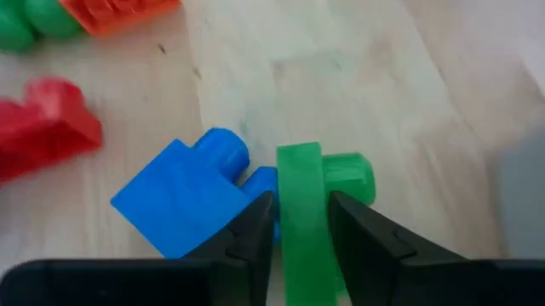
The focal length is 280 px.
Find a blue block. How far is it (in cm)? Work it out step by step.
Pixel: (184, 204)
Opposite edges: (147, 239), (246, 146)
Size in pixels = √((246 - 147)² + (239 - 146)²) = 136 px
True size ≈ 5.6 cm
Distance from the camera = focal length × true size / size in pixels = 280 × 5.6 / 136 = 11.5 cm
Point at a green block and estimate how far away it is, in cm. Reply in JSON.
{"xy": [303, 208], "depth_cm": 10.3}
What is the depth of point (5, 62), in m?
0.173
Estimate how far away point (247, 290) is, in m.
0.057
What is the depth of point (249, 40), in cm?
16.4
